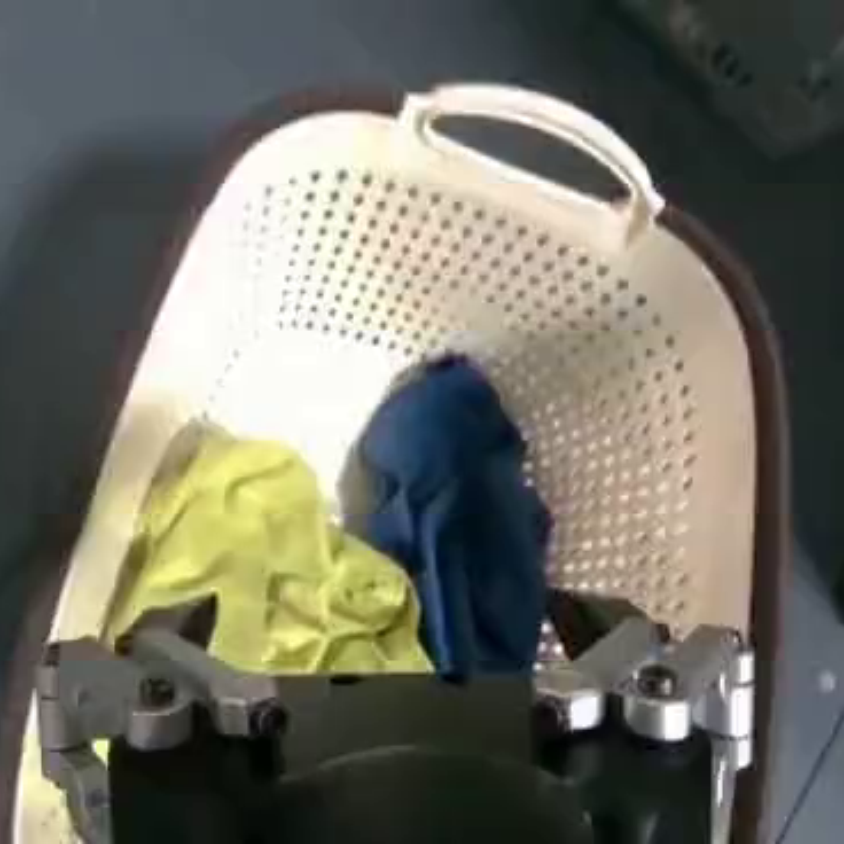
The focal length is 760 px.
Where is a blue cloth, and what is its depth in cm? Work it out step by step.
Position in the image: (455, 505)
Edges: (383, 397), (538, 644)
Size in the image = sqrt((538 - 383)^2 + (644 - 397)^2) = 292 px
Real size: about 19.0 cm
Depth = focal length * real size / size in the image = 760 * 19.0 / 292 = 49.5 cm
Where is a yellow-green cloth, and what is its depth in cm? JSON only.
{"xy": [253, 551], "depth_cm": 42.6}
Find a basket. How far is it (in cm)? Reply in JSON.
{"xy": [652, 411], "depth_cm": 44.5}
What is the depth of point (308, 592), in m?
0.432
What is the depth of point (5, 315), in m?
0.496
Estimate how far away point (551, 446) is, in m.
0.518
